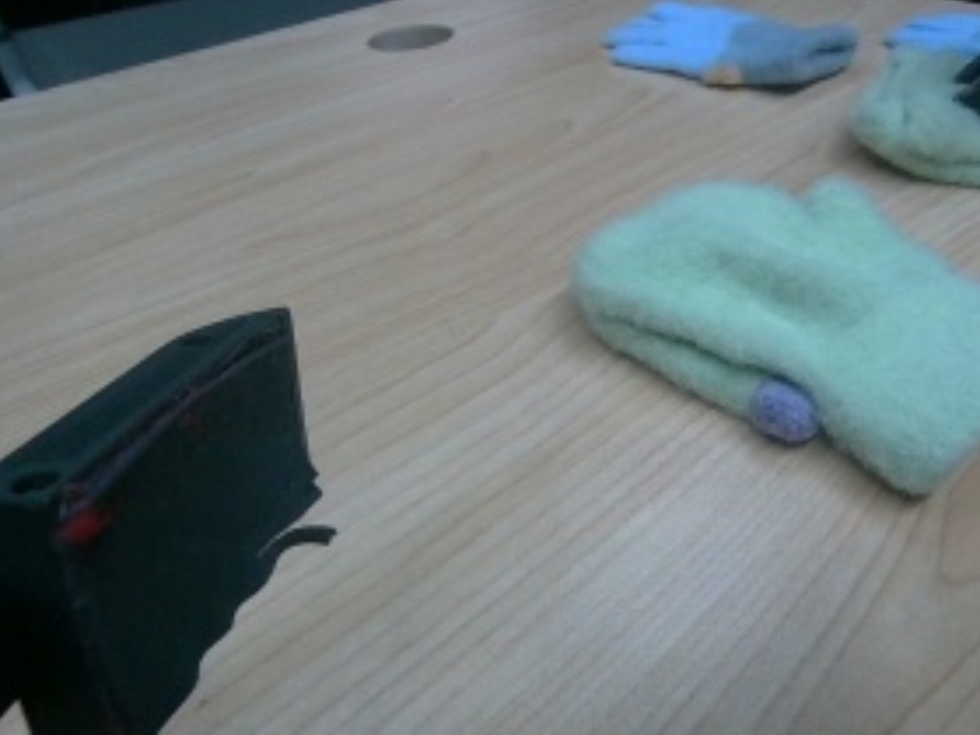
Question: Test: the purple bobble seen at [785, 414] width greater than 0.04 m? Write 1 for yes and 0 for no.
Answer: 0

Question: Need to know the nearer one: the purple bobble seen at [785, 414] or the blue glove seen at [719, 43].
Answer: purple bobble

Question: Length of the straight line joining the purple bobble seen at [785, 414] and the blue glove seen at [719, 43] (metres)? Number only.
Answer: 0.257

